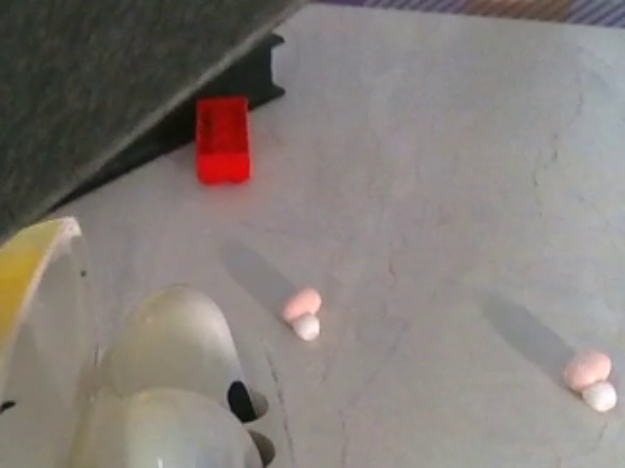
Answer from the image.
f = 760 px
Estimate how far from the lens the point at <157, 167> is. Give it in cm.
47.3 centimetres.
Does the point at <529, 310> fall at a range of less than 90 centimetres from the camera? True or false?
True.
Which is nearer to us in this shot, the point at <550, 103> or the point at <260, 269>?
The point at <260, 269>.
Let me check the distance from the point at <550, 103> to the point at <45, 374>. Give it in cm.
50.2 centimetres.
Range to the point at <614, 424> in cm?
33.5 centimetres.
